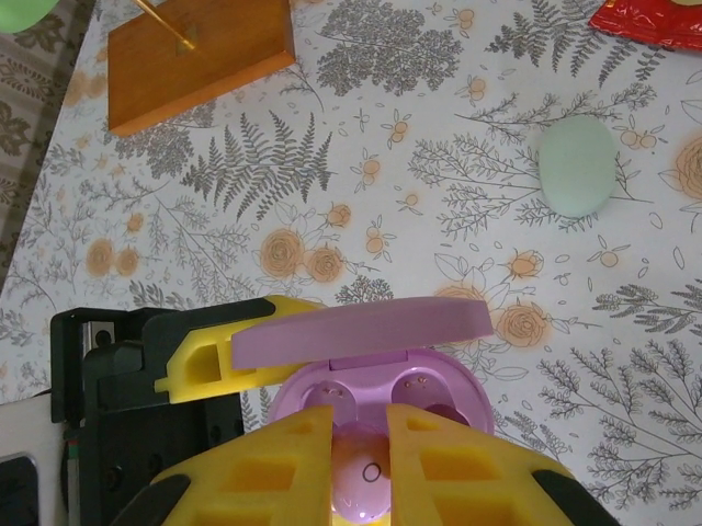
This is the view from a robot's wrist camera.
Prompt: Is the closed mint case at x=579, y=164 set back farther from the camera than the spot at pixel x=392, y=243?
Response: No.

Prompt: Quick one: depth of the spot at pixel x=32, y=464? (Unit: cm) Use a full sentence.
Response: The camera's distance to the spot at pixel x=32, y=464 comes out to 12.3 centimeters.

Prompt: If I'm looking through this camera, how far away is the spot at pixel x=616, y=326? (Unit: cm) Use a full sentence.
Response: From the lens, the spot at pixel x=616, y=326 is about 25.0 centimeters away.

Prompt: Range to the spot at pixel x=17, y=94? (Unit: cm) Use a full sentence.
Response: The estimated depth of the spot at pixel x=17, y=94 from the camera is 53.0 centimeters.

